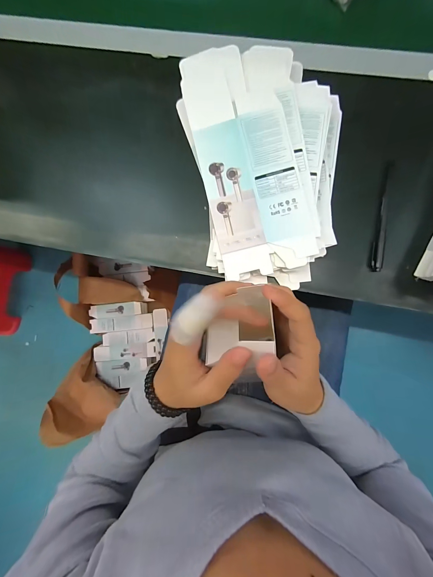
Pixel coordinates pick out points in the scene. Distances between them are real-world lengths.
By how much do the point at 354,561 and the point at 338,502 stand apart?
4.0 centimetres

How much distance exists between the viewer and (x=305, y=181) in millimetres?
307

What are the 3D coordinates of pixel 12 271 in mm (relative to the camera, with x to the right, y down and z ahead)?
(-888, -73, 1095)

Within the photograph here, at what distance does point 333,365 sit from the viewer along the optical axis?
50.8 cm

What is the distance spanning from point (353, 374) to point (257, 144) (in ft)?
7.124

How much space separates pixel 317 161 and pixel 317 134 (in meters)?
0.034

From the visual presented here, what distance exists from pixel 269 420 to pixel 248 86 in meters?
0.472

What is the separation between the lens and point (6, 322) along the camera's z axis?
108.7 centimetres

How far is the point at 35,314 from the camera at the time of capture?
122.9cm

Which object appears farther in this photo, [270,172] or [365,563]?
[270,172]

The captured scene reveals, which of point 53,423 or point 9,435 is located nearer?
point 53,423

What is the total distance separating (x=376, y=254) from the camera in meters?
0.332

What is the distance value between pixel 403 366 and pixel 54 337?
2.157 meters

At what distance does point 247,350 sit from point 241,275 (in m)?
0.146

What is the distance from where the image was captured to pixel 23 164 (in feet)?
1.541

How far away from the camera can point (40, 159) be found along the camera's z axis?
49.6cm

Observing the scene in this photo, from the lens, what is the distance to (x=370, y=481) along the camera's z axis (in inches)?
11.04

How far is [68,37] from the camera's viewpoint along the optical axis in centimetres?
47.0

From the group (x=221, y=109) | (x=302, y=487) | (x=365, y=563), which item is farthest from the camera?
(x=221, y=109)

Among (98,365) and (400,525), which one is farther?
(98,365)

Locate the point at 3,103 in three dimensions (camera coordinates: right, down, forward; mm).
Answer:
(-352, -307, 416)

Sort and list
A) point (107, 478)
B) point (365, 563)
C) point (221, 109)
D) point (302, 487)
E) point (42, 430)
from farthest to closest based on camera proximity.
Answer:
point (42, 430) > point (221, 109) > point (107, 478) > point (302, 487) > point (365, 563)

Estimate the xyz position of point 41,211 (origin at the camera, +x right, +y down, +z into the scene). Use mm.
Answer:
(-365, -160, 525)
